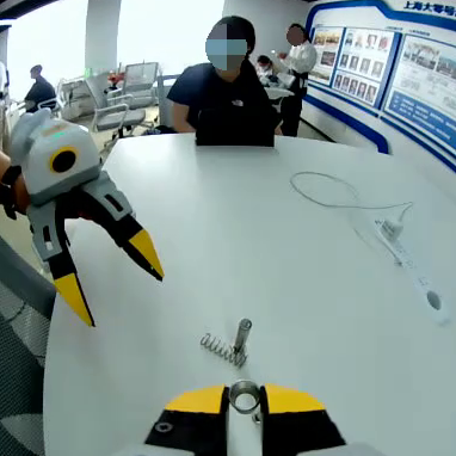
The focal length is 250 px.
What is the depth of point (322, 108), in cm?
318.9
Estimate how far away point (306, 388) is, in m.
0.245
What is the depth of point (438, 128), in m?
1.507
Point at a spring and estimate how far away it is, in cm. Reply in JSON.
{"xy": [236, 357], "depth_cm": 26.1}
